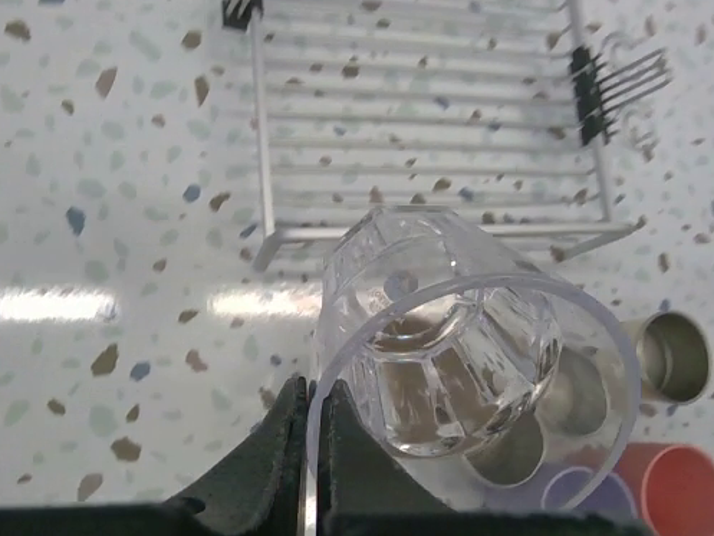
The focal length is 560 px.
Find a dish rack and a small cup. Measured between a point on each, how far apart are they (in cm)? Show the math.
Dish rack: pixel (427, 69), depth ≈ 53.1 cm
Small cup: pixel (674, 354), depth ≈ 49.9 cm
Offset in the image plane ≈ 34.5 cm
Depth offset = 53.1 - 49.9 = 3.2 cm
Distance = √(offset in the image plane² + depth offset²) = √(34.5² + 3.2²) = 34.6 cm
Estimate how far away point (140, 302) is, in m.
0.426
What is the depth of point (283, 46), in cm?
49.3
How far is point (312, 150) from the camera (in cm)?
48.6
